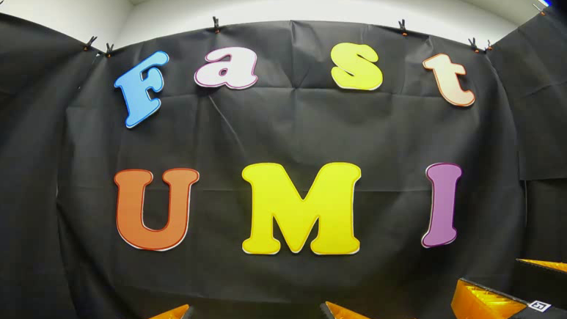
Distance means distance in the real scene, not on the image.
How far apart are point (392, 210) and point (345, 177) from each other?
0.643 feet

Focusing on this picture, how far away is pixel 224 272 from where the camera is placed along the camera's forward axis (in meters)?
0.582

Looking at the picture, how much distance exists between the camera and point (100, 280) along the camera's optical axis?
52.5cm

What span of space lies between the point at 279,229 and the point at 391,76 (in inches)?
28.78

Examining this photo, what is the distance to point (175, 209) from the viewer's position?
0.622m

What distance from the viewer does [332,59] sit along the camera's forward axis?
30.14 inches

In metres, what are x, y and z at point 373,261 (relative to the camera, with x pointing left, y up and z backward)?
(-0.286, -0.340, -0.619)

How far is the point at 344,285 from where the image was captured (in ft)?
1.968

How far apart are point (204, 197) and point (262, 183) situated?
0.579ft

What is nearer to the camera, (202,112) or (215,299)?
(215,299)

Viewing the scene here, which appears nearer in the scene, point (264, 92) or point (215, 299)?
point (215, 299)

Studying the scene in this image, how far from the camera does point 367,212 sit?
653mm

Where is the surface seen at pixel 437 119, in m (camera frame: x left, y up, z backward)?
(-0.565, 0.198, -0.729)

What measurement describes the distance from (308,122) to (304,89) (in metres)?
0.138

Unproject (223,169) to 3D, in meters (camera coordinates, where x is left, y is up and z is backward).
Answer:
(0.174, -0.029, -0.668)

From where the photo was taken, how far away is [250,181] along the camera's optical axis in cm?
65.2

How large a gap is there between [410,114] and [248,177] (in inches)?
23.65

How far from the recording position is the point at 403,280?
1.958ft

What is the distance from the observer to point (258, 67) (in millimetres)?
769

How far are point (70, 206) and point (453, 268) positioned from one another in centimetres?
134.9
